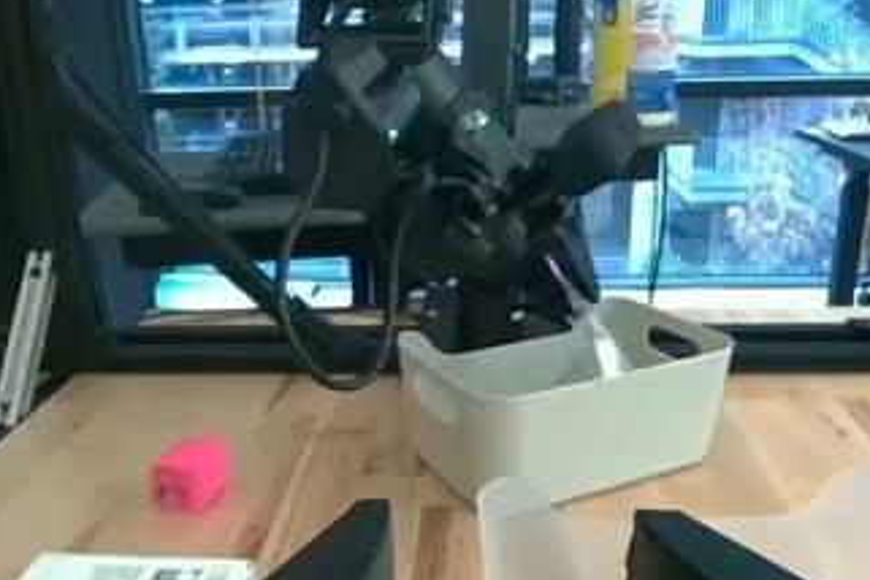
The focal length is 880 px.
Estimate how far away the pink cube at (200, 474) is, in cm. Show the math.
Actual size ≈ 4.7 cm
Endpoints: (150, 474), (229, 474)
Size in the image = 229 − 150 = 79 px
Distance from the camera = focal length × actual size ÷ size in the image = 880 × 4.7 ÷ 79 = 52.4 cm
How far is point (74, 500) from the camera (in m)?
0.561
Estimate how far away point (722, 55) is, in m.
3.499
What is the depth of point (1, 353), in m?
0.777
